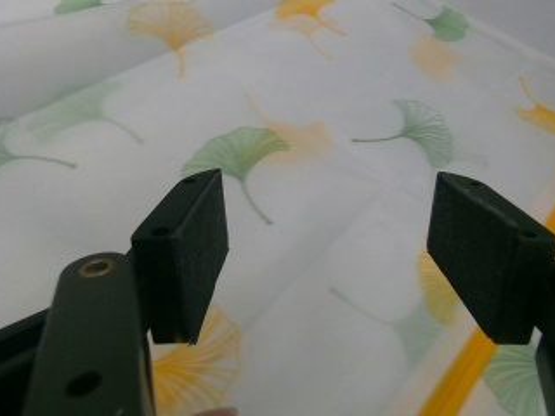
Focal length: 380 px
From the lens, the point at (486, 314) is about 8 cm away.
Looking through the camera, the point at (337, 326) is about 15 cm away.
Of the point at (450, 241) and the point at (481, 117), the one in front from the camera's view is the point at (450, 241).
Comparing the point at (415, 45) and the point at (235, 342), the more distant object is the point at (415, 45).
The z-distance from the camera to the point at (496, 158) is 20 cm.
